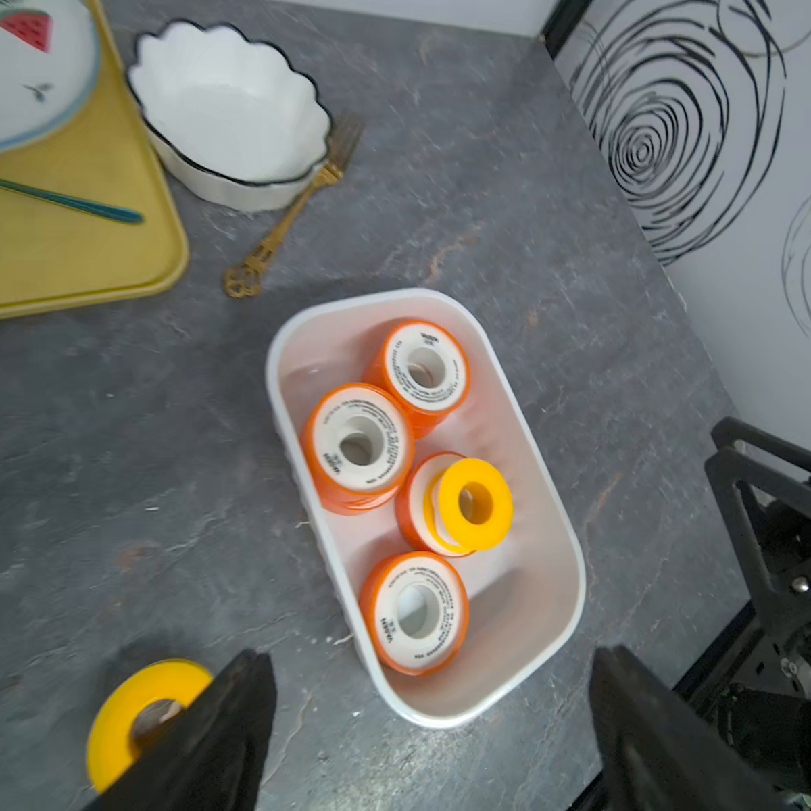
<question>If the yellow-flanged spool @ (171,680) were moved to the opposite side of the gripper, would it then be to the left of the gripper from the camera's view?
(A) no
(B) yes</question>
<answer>A</answer>
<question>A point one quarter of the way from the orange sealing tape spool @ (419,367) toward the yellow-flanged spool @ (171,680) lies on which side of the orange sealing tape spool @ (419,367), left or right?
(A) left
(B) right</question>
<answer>A</answer>
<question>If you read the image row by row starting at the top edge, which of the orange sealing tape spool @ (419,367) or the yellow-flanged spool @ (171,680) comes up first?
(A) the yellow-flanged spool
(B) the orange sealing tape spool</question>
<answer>B</answer>
